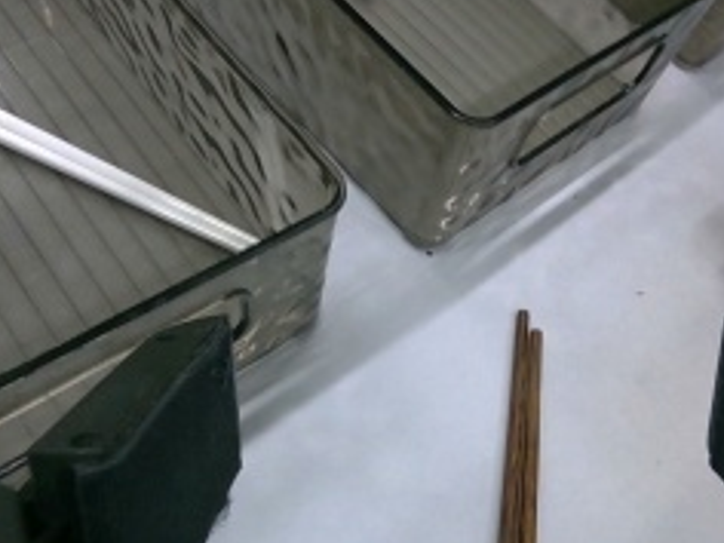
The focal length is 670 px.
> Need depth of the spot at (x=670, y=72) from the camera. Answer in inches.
That's 13.2 inches.
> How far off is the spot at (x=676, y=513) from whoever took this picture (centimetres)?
22.5 centimetres.
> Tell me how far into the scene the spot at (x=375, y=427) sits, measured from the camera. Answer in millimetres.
The camera is 230 millimetres from the spot at (x=375, y=427).
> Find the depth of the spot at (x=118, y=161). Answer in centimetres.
Close to 26.9 centimetres.
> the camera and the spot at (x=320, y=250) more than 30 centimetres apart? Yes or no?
No.
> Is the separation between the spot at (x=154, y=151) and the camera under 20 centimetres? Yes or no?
No.
